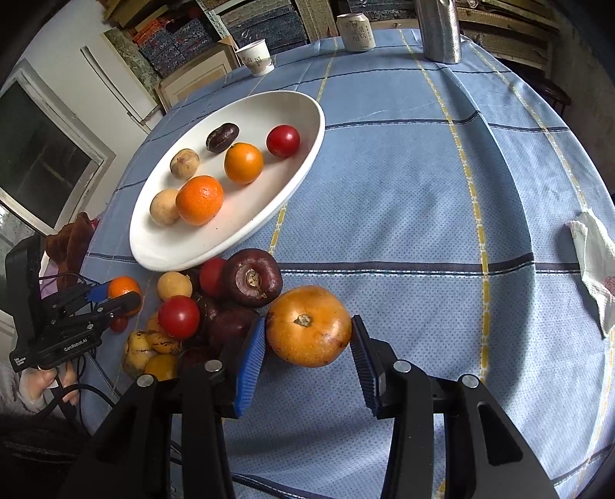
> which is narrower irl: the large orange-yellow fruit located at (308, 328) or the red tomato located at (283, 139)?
the red tomato
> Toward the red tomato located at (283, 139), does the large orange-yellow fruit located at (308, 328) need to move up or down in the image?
up
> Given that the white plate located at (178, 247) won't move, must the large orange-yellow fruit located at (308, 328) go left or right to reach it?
left
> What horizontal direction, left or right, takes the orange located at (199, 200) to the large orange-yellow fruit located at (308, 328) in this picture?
right
